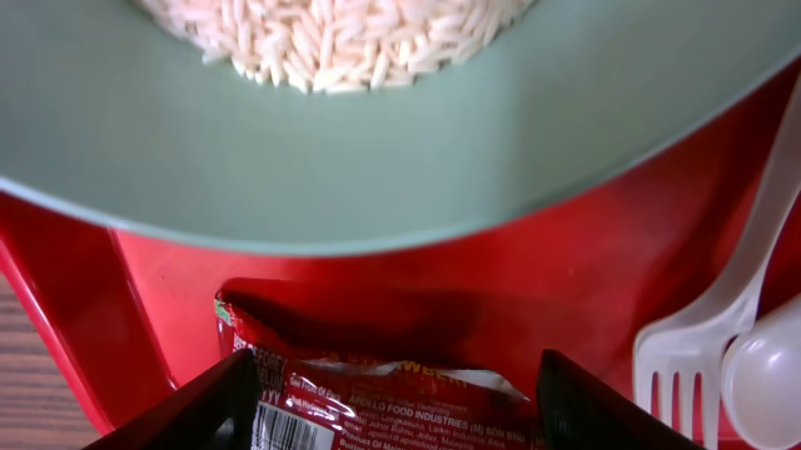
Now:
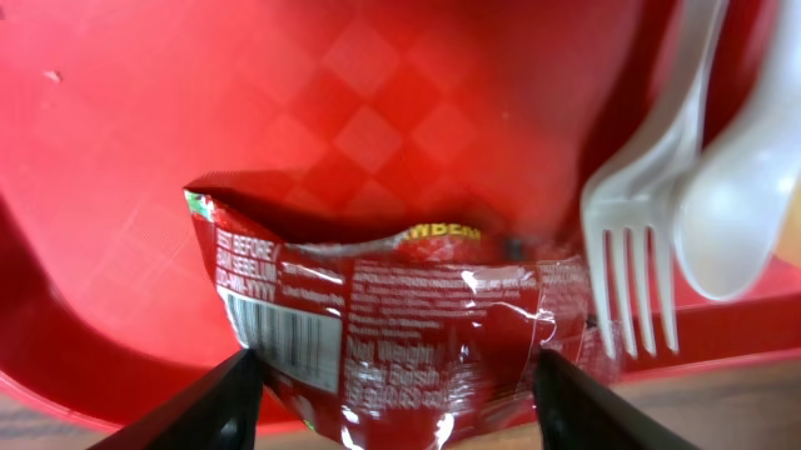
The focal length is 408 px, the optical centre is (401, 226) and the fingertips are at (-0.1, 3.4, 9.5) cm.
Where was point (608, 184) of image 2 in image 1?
[664, 334]
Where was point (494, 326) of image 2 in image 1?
out of view
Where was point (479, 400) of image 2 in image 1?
out of view
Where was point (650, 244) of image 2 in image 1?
[697, 389]
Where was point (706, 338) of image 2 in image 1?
out of view
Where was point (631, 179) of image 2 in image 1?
[687, 333]
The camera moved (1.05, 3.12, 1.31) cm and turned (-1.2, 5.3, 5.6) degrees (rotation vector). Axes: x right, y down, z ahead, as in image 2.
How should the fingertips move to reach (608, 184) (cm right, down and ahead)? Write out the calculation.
In image 1: (664, 334)
Lens distortion: small
Corrected for the turn = (664, 334) rotated by (1.2, -5.3, -5.6) degrees = (621, 297)
Disparity in y = 297 - 184 = 113 px
Pixels from centre = 297 - 226 = 71 px
Depth = (focal length × move down - pixels from centre × move ahead) / disparity = (408 × 3.12 - 71 × 1.31) / 113 = (1272.96 - 93.01) / 113 = 1179.95 / 113 = 10.4 cm
Right of the camera = (x - centre x) × depth / focal length = (608 - 401) × 10.4 / 408 = 5.3 cm
Down from the camera = (y - centre y) × depth / focal length = (184 - 226) × 10.4 / 408 = -1.1 cm
Offset = (right, down, depth) - fingertips = (5.3, -1.1, 10.4) - (-0.1, 3.4, 9.5) = (5.4, -4.5, 0.9) cm
Would closing now pinch that exact spot? no
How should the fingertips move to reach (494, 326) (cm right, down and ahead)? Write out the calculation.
In image 1: out of view, so can't triangulate
Depth ≈ 8.7 cm
Right of the camera = (x - centre x) × depth / focal length = (494 - 401) × 8.7 / 408 = 2.0 cm
Down from the camera = (y - centre y) × depth / focal length = (326 - 226) × 8.7 / 408 = 2.1 cm
Offset = (right, down, depth) - fingertips = (2.0, 2.1, 8.7) - (-0.1, 3.4, 9.5) = (2.1, -1.3, -0.8) cm
Would closing now pinch that exact spot? maybe
